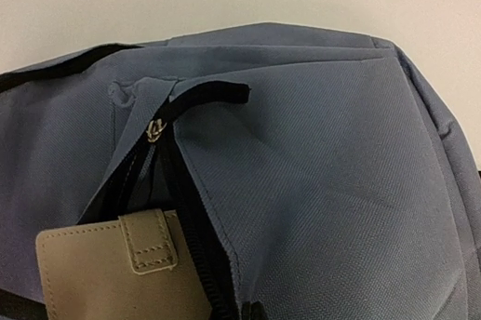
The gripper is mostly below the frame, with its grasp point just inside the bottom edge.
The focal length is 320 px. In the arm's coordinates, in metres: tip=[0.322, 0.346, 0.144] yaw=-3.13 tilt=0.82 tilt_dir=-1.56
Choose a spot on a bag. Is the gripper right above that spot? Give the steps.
Bag: pixel (295, 152)
Going straight down, the gripper lands at: (250, 302)
Error right in the picture ≈ 0.023 m
Error up in the picture ≈ 0.071 m
Picture right, in the arm's axes = (cos(yaw), sin(yaw)) = (cos(-3.13), sin(-3.13)) = (-1.000, -0.012)
Picture up, in the arm's axes = (-sin(yaw), cos(yaw)) = (0.012, -1.000)
Move = error right · picture right + error up · picture up = 0.023 · (-1.000, -0.012) + 0.071 · (0.012, -1.000) = (-0.022, -0.071) m
Target = tip + move = (0.322, 0.346) + (-0.022, -0.071) = (0.300, 0.275) m
Distance to move = √((-0.022)² + (-0.071)²) = 0.074 m
Lined up (within 0.02 m)? 0.074 ≥ 0.02, so no
